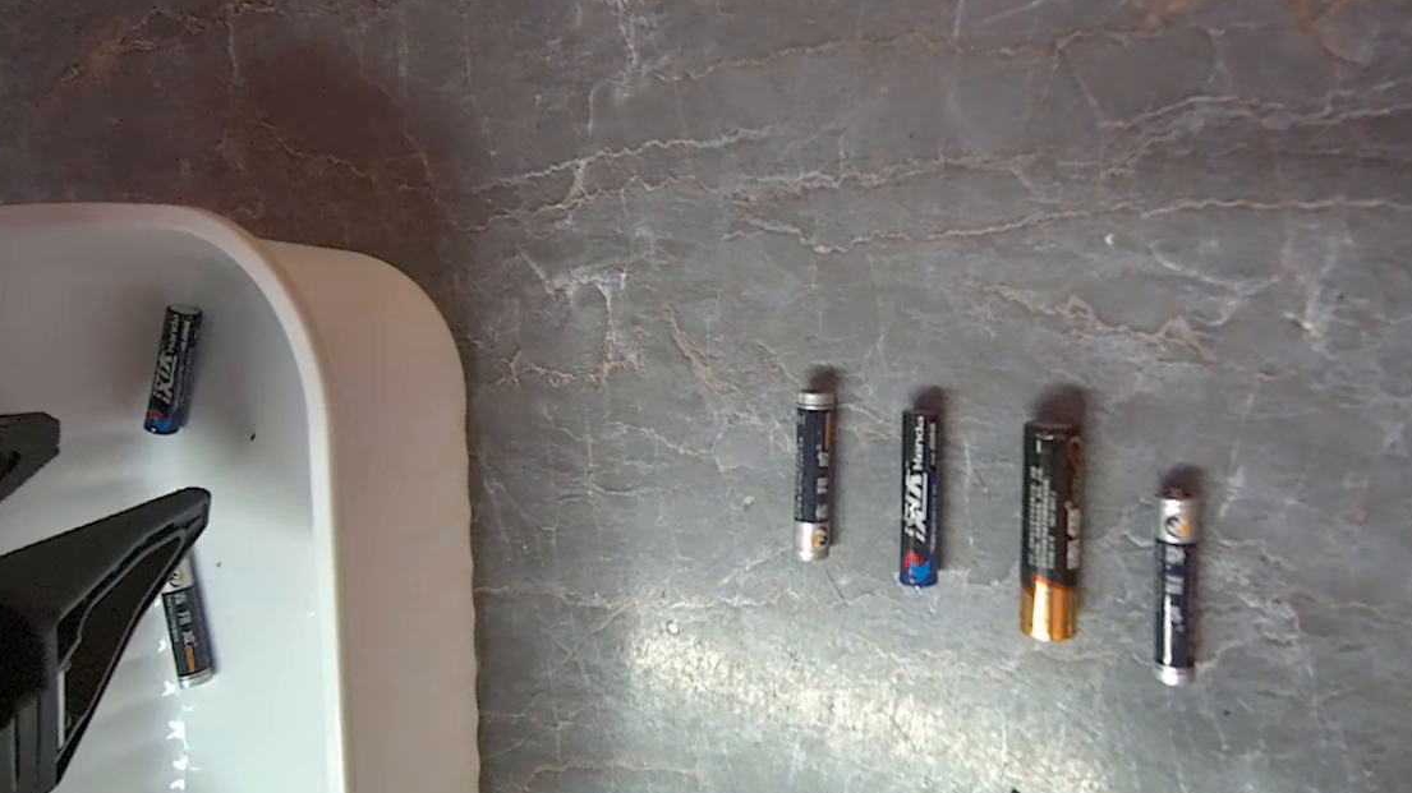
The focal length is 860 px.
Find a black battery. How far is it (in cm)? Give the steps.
Position in the image: (920, 428)
Endpoints: (918, 586), (923, 409)
Size in the image = sqrt((923 - 918)^2 + (586 - 409)^2) = 177 px
Physical size ≈ 4.3 cm
Distance from the camera = focal length * physical size / size in the image = 860 * 4.3 / 177 = 20.9 cm
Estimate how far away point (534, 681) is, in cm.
27.1
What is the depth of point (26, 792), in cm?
21.1
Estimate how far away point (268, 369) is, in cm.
28.7
